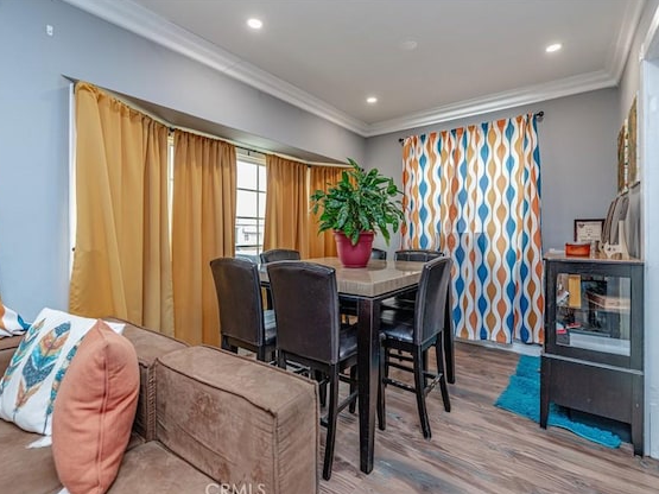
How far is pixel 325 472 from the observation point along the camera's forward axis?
160 centimetres

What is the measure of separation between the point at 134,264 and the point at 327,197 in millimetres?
1426

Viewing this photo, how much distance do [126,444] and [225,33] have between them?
2.57 meters

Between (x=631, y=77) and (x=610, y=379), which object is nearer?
(x=610, y=379)

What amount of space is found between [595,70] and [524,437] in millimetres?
3106

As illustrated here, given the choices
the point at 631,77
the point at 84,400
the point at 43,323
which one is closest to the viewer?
the point at 84,400

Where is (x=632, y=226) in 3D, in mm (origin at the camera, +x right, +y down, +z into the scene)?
(1961, -135, 2005)

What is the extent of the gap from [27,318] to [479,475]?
2.52m

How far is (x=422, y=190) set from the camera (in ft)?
12.7

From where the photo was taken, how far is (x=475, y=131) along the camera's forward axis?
11.4ft

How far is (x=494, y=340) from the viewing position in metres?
3.35

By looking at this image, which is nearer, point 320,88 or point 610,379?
point 610,379

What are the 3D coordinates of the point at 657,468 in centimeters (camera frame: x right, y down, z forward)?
(169, 114, 158)

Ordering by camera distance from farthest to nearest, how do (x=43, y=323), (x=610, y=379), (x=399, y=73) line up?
(x=399, y=73) → (x=610, y=379) → (x=43, y=323)

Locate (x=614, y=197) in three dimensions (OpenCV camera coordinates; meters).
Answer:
(2.59, -0.45, 2.83)

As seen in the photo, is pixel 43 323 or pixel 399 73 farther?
pixel 399 73

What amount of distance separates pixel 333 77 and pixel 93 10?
70.0 inches

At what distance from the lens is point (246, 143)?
10.8 ft

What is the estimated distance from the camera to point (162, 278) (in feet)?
8.48

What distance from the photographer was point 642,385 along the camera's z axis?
1.67 m

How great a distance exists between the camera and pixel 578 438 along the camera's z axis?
72.1 inches

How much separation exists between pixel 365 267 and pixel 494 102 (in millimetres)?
2452

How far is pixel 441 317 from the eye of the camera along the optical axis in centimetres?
209
